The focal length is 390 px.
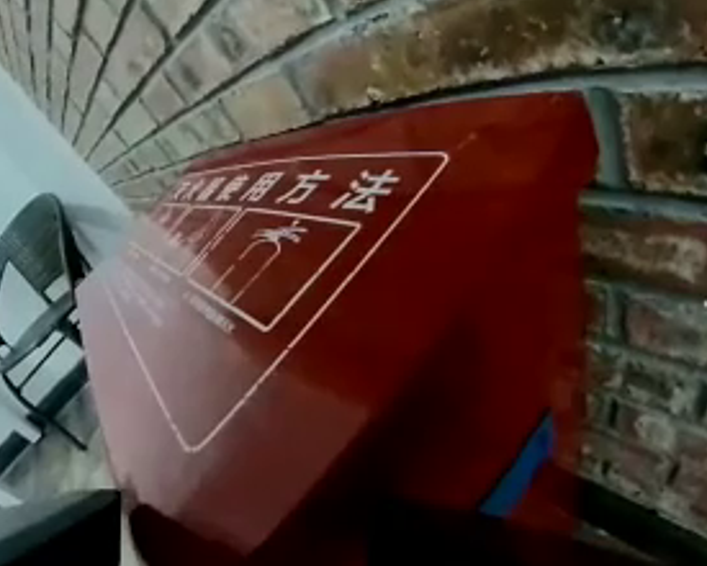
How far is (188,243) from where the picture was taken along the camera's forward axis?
0.167 m

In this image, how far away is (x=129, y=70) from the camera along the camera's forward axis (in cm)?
38.5

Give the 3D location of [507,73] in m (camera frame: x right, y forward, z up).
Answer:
(0.074, 0.171, 0.094)

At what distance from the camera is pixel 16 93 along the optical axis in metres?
0.873

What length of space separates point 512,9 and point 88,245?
1.408m

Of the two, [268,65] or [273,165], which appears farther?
[268,65]

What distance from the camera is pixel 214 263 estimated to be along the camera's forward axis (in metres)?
0.143

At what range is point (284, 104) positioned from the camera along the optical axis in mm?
286

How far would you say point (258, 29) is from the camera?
0.236 m

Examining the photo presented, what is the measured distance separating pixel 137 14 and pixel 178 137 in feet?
0.597

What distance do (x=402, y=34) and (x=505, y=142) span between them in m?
0.107

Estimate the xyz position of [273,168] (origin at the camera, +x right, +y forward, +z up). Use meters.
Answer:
(-0.039, 0.192, 0.059)

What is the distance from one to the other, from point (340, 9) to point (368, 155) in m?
0.115

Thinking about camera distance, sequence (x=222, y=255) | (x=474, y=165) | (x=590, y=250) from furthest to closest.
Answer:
(x=590, y=250), (x=222, y=255), (x=474, y=165)

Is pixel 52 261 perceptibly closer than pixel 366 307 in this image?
No

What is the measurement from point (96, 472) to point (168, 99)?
106.3cm

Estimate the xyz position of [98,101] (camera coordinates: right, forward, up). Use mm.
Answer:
(-411, 531, 320)

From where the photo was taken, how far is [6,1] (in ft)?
1.353

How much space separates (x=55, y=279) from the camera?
1049mm

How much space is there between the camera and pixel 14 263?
0.984 m

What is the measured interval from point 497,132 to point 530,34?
0.223ft

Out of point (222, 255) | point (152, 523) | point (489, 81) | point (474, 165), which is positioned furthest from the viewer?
point (489, 81)

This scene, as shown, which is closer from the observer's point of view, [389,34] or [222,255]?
[222,255]
